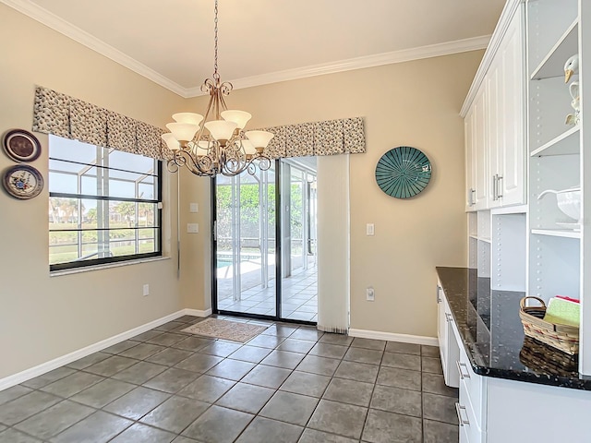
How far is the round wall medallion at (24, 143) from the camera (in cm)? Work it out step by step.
Edge pixels: (2, 145), (41, 145)
Actual size ≈ 30.2 cm
Apparent size = 41 − 2 = 39 px
Focal length ≈ 320 px
Depth = focal length × actual size / apparent size = 320 × 30.2 / 39 = 247.8 cm
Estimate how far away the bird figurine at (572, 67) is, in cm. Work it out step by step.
Edge pixels: (577, 54), (566, 83)
Actual size ≈ 10.8 cm
Apparent size = √((577 − 566)² + (83 − 54)²) = 31 px
Depth = focal length × actual size / apparent size = 320 × 10.8 / 31 = 111.5 cm
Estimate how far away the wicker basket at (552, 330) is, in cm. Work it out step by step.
Edge pixels: (519, 310), (579, 338)
Actual size ≈ 24.1 cm
Apparent size = √((579 − 519)² + (338 − 310)²) = 66 px
Depth = focal length × actual size / apparent size = 320 × 24.1 / 66 = 116.8 cm
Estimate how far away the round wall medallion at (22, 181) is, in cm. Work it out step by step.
Edge pixels: (1, 181), (44, 181)
Actual size ≈ 33.1 cm
Apparent size = 44 − 1 = 43 px
Depth = focal length × actual size / apparent size = 320 × 33.1 / 43 = 246.3 cm
